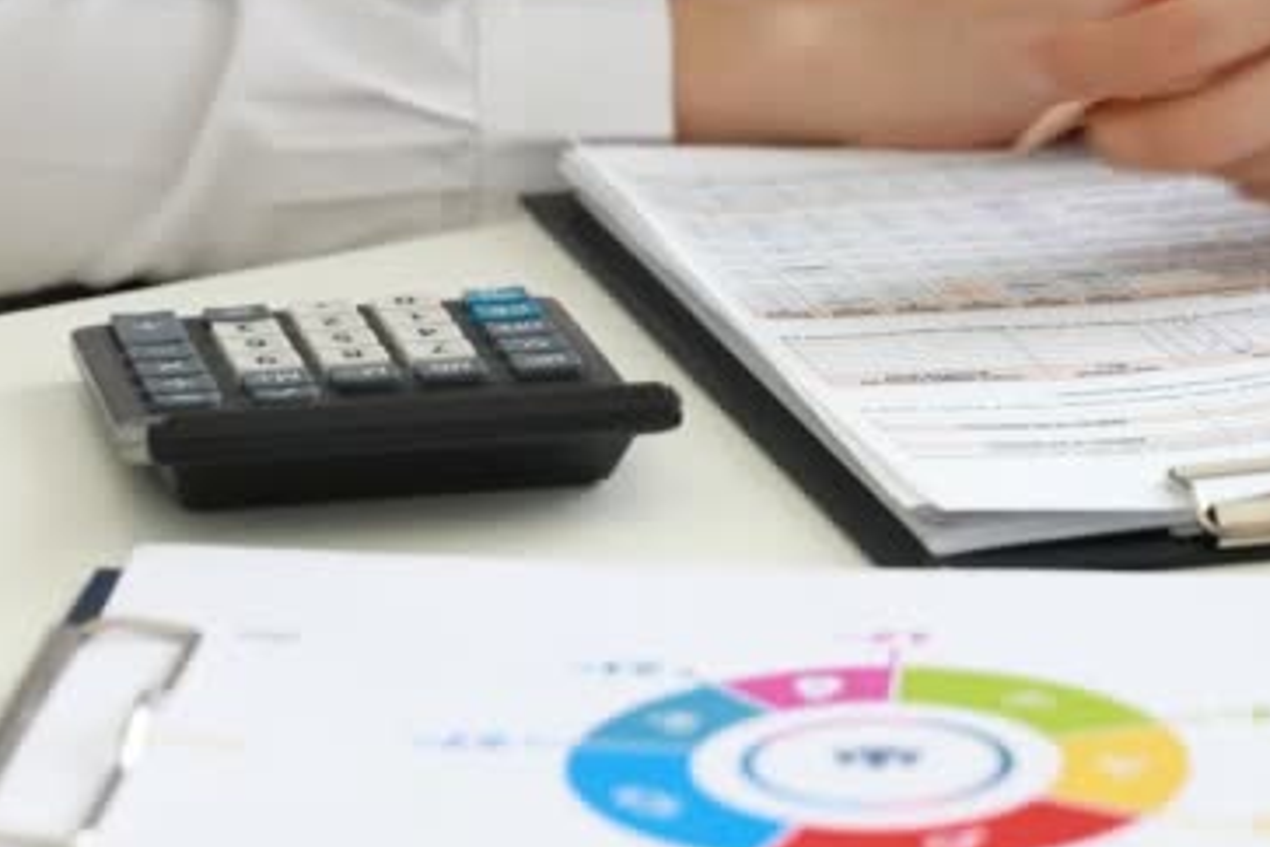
Input: If I'm looking through this camera, how far away is the black calculator near x=365, y=400 in centimetres?
Output: Approximately 81.9 centimeters.
Input: What's the range from the camera to the printed document near x=1198, y=327 in centimetres?
Output: Approximately 92.2 centimeters.
Input: From the black calculator near x=365, y=400, how far is the printed document near x=1198, y=327 in centimetres?
Output: Approximately 19.7 centimeters.
Input: Estimate how far the spot at pixel x=1138, y=71 lies from the spot at pixel x=774, y=124 in the physical scene. Answer in centimetres.
Output: Approximately 15.9 centimeters.
Input: Could you tell me how far apart the spot at pixel x=75, y=708 and the spot at pixel x=113, y=211 really are in centimetres?
Output: Approximately 41.3 centimeters.
Input: What's the distance from my viewpoint to the spot at pixel x=774, y=124 in centimetres?
Output: Approximately 110.8 centimeters.
Input: closest to cam between the spot at pixel x=1138, y=71 and the spot at pixel x=75, y=708?
Output: The spot at pixel x=75, y=708.
